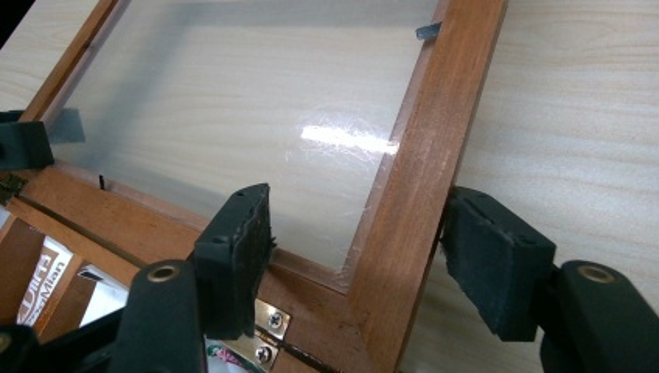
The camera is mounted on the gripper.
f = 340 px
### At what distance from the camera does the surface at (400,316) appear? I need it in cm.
approximately 7.5 centimetres

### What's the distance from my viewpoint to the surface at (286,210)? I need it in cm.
approximately 16.8 centimetres

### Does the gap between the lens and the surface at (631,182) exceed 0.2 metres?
no

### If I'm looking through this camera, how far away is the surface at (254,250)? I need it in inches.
approximately 3.1 inches

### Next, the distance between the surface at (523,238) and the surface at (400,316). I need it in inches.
approximately 1.2 inches

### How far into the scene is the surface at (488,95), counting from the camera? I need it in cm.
approximately 15.1 centimetres

